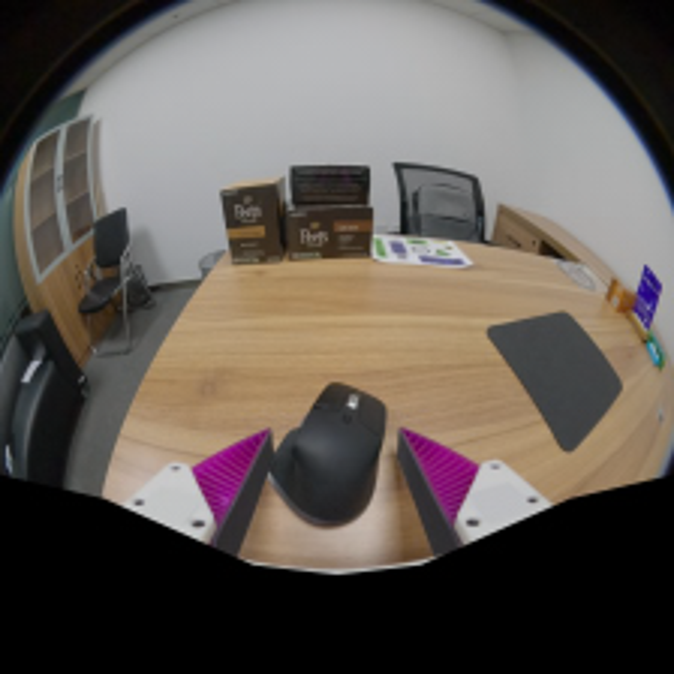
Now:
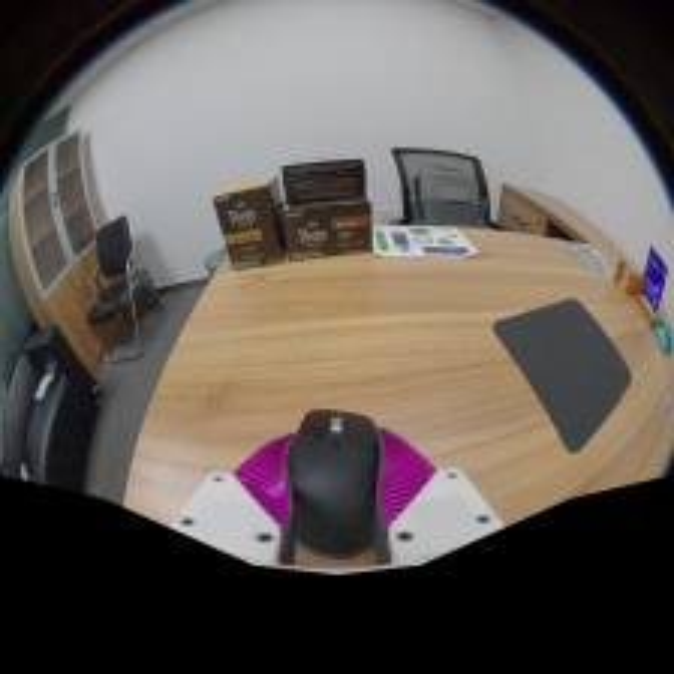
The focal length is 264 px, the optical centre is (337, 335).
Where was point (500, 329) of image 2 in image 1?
[494, 334]
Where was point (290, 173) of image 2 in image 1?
[298, 173]
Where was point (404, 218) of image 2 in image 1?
[401, 231]
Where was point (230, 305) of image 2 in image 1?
[228, 297]
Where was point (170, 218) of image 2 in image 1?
[168, 215]
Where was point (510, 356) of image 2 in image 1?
[503, 360]
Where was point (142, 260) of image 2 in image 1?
[137, 255]
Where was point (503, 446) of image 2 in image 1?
[499, 442]
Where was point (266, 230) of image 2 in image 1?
[269, 227]
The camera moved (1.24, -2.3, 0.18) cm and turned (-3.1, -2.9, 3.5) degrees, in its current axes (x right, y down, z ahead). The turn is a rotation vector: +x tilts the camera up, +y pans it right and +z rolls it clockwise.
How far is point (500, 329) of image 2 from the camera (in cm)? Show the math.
Same point in image 1: (494, 334)
Lens distortion: too large to triangulate
Depth by eye: about 29.2 cm
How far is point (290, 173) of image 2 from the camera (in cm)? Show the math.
Same point in image 1: (298, 173)
Lens distortion: too large to triangulate
Depth by eye: about 35.2 cm
